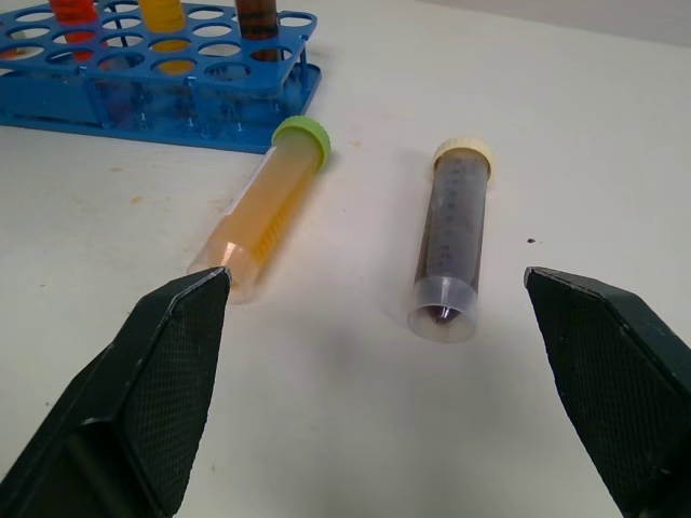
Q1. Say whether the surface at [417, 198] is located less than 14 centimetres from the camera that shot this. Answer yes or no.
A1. no

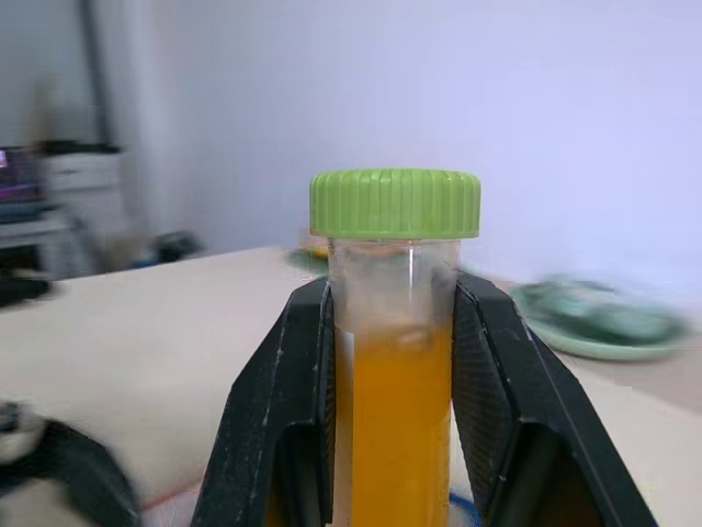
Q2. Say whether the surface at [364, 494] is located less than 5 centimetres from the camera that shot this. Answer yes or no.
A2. no

